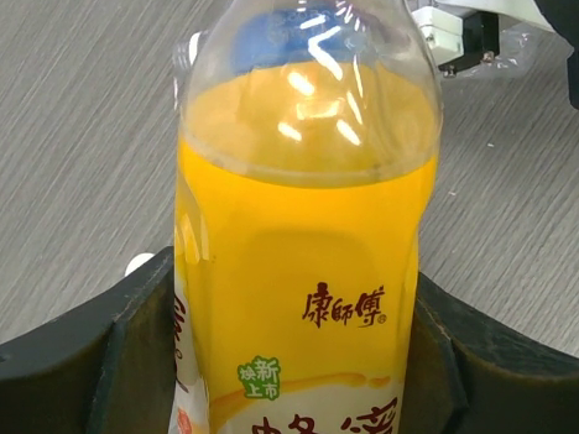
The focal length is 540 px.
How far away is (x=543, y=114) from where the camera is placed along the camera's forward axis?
0.967ft

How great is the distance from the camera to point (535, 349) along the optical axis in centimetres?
7.8

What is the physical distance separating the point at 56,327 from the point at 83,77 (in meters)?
0.365

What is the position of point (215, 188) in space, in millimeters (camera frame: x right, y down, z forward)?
(-11, -4, 79)

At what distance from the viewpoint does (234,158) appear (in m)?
0.076

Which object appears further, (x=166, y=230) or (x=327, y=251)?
(x=166, y=230)

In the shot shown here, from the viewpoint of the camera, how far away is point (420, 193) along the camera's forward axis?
0.267 ft

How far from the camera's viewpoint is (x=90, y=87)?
405mm

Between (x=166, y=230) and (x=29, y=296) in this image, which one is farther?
(x=29, y=296)

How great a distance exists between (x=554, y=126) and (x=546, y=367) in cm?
26.2

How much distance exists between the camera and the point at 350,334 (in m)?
0.086

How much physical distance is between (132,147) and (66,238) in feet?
0.274

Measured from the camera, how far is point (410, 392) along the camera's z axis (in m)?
0.100

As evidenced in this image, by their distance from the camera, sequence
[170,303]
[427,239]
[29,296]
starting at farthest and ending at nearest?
1. [29,296]
2. [427,239]
3. [170,303]

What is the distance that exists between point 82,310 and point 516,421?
0.241ft

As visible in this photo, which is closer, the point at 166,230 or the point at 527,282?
the point at 527,282

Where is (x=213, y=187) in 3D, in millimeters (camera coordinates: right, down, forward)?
(-11, -4, 79)

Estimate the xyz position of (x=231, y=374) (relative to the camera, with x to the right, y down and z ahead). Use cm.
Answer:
(-1.0, 2.7, 9.4)

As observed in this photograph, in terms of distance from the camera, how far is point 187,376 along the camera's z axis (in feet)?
0.349

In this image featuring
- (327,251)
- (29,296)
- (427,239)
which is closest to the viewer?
(327,251)

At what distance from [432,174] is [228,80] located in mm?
35

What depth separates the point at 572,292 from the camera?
278mm

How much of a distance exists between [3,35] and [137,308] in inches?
17.53
